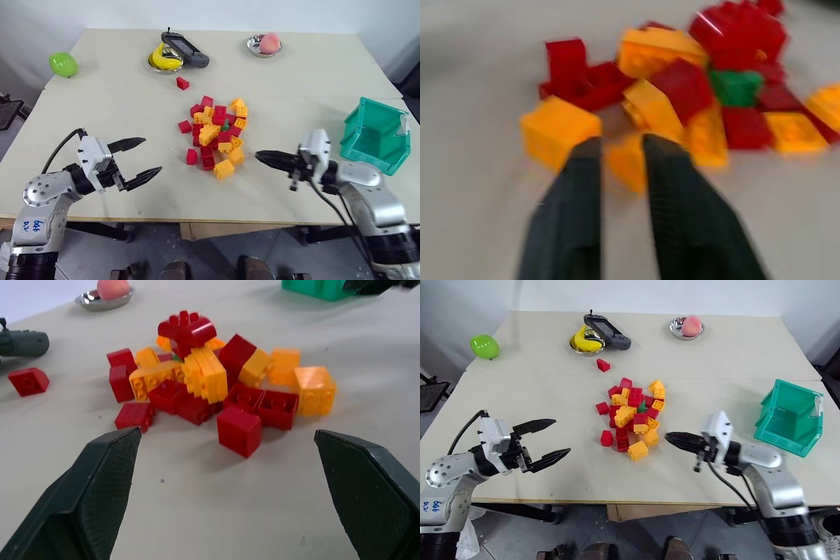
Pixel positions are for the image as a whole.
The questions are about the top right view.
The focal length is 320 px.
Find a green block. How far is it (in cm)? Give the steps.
Location: (737, 86)
Edge pixels: (735, 106), (736, 71)
Span in pixels = √((736 - 735)² + (106 - 71)²) = 35 px
Real span ≈ 2.6 cm
Depth = focal length × real span / span in pixels = 320 × 2.6 / 35 = 23.8 cm
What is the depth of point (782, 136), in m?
0.215
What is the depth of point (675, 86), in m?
0.199
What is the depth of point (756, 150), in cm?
21.8
